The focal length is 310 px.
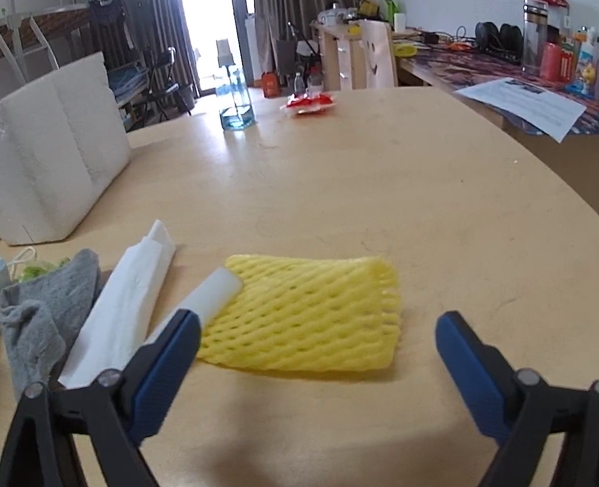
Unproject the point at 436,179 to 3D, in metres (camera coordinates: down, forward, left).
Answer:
(-0.057, 0.253, -0.123)

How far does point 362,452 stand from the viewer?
11.1cm

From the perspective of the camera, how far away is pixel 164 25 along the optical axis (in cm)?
261.3

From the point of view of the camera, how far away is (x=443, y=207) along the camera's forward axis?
222 millimetres

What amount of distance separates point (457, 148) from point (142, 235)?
0.326 m

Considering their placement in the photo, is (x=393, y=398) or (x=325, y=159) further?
(x=325, y=159)

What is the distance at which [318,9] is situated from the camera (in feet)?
8.705

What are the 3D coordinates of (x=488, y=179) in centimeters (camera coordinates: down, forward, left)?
(-5.8, 24.4, -17.6)

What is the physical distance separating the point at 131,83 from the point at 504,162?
3433mm

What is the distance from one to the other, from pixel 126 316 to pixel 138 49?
3.570 meters

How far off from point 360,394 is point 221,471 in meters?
0.076

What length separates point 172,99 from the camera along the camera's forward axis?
2.742 meters

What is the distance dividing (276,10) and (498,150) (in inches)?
132.49

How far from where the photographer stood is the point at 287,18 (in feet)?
8.815

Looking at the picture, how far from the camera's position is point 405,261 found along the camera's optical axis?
189 millimetres

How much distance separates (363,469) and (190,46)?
3930mm

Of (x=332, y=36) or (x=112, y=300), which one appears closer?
(x=112, y=300)

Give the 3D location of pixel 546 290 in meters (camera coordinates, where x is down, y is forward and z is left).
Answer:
(0.033, 0.151, -0.158)

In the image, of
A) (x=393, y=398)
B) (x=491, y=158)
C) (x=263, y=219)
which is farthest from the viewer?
(x=491, y=158)

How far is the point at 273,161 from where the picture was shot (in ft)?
1.011

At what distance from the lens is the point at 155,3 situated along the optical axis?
238.9 centimetres

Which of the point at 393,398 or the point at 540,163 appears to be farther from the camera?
the point at 540,163

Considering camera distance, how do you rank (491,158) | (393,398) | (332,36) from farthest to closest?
(332,36)
(491,158)
(393,398)
